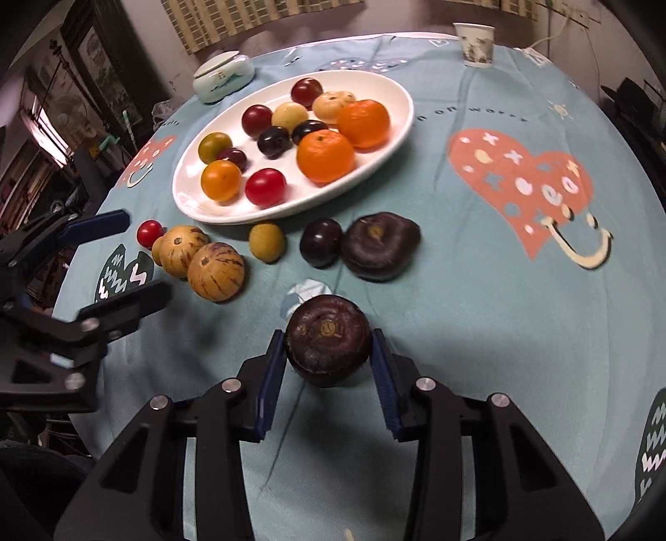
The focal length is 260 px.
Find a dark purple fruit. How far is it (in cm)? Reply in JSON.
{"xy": [329, 338], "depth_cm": 10.8}
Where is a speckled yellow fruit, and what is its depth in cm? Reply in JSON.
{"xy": [267, 237], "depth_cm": 16.5}
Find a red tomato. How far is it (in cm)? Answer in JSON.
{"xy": [151, 229], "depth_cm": 21.7}
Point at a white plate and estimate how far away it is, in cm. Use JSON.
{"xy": [366, 85], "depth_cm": 23.3}
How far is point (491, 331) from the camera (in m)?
0.123
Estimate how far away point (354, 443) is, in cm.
11.4
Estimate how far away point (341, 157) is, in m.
0.172
